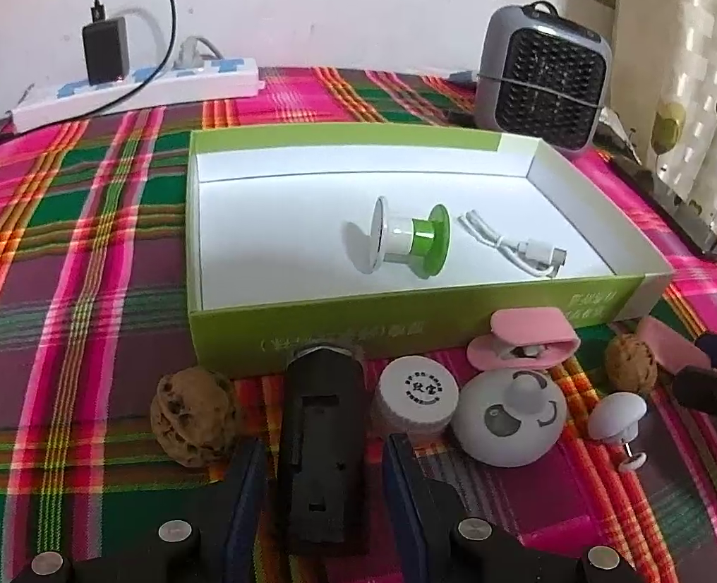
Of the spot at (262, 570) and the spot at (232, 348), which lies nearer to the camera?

the spot at (262, 570)

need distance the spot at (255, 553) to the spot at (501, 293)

approx. 12.2 cm

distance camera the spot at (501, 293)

approx. 15.5 cm

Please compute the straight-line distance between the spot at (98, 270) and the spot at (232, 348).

approx. 10.2 cm

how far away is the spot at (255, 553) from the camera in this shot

approx. 10.6 cm

